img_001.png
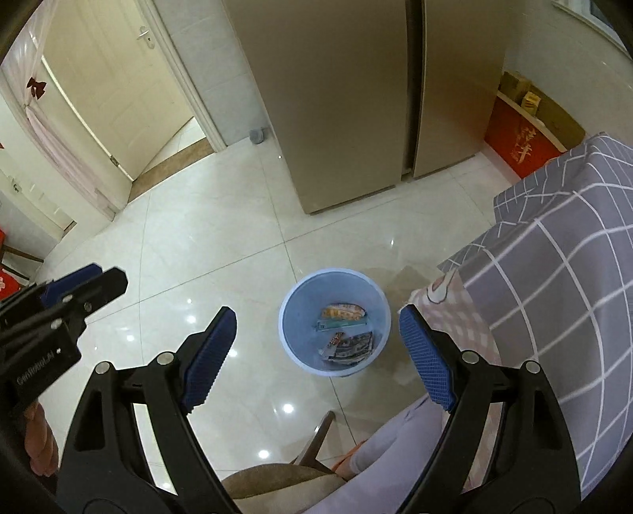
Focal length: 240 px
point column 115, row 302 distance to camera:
934 mm
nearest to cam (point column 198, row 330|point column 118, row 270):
point column 118, row 270
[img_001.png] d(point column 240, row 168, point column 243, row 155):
110 mm
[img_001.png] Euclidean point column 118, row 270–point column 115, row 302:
1292 mm
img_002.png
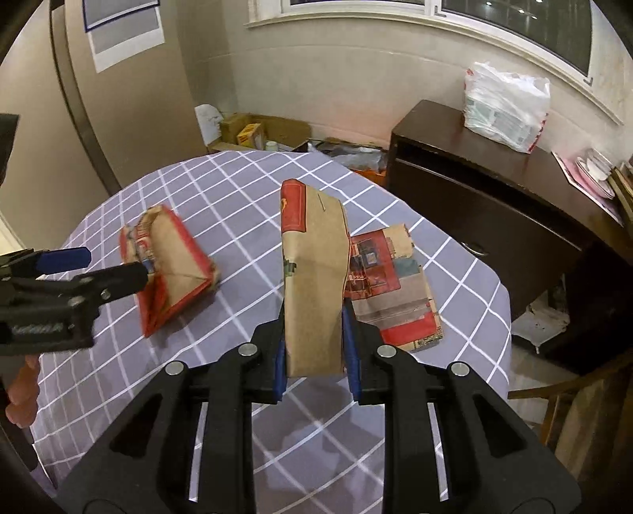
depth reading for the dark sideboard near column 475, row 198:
445 mm
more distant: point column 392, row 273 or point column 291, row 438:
point column 392, row 273
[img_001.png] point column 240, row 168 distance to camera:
1189 mm
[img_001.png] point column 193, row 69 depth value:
859 mm
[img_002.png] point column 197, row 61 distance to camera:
1053 mm
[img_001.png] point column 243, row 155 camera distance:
1241 mm
